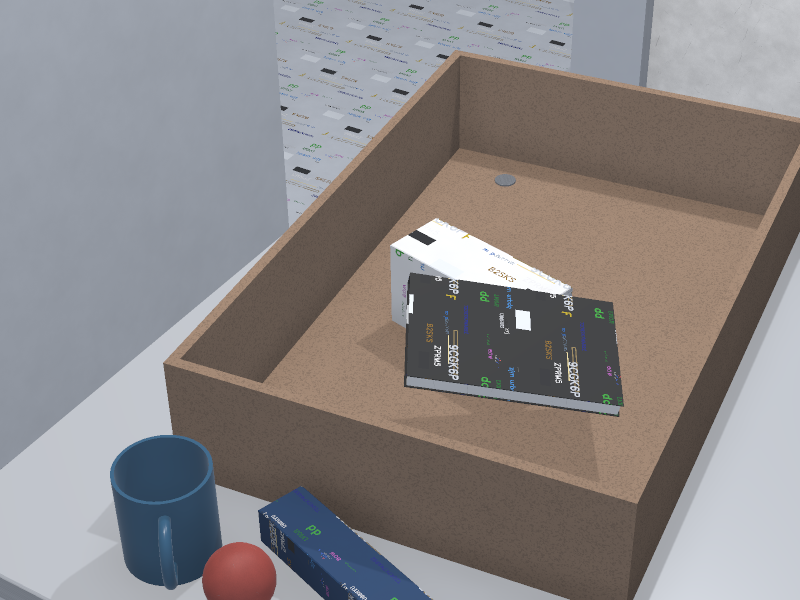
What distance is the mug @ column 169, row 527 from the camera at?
115 centimetres.
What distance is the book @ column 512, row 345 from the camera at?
128 centimetres.
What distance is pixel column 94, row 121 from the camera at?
164 centimetres.
